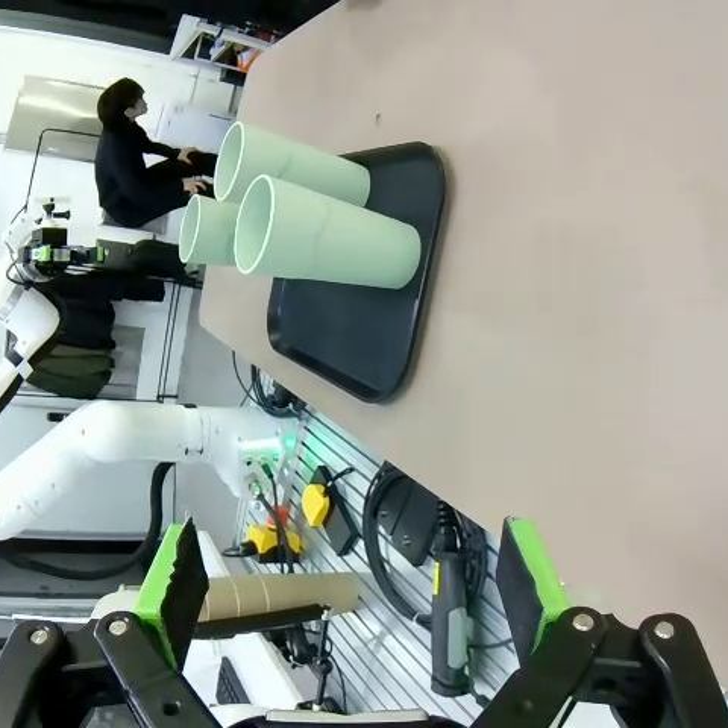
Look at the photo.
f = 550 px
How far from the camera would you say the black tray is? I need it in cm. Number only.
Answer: 60.8
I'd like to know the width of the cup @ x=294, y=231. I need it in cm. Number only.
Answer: 7.2
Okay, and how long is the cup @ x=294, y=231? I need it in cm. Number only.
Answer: 17.2
